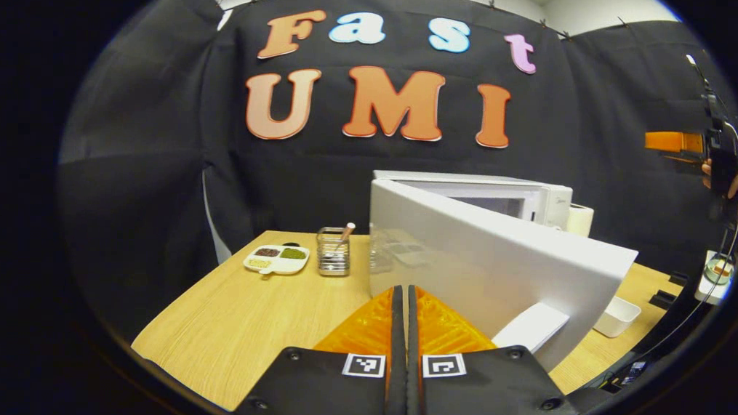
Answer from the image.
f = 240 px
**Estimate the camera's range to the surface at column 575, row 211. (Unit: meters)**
About 0.502 m

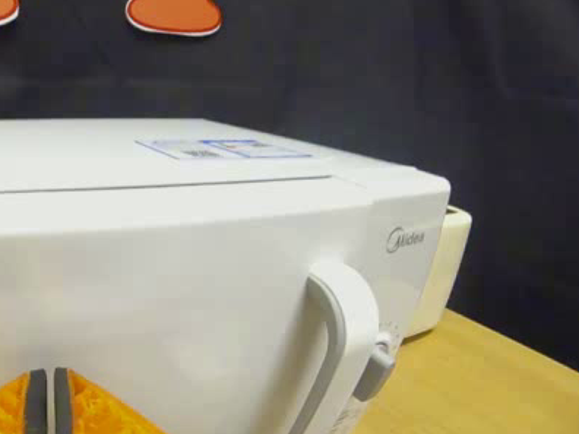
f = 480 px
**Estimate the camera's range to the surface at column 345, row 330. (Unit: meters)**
About 0.189 m

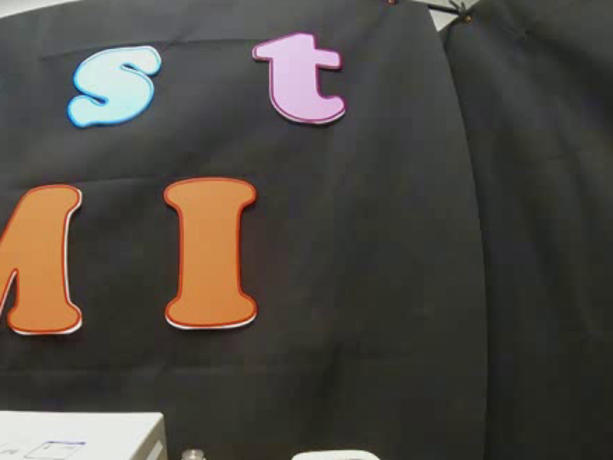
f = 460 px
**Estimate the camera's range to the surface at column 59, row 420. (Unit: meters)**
About 0.449 m

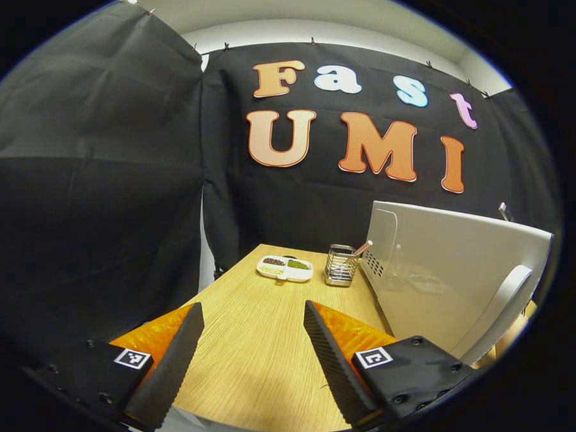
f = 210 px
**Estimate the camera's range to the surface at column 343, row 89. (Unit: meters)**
About 0.818 m

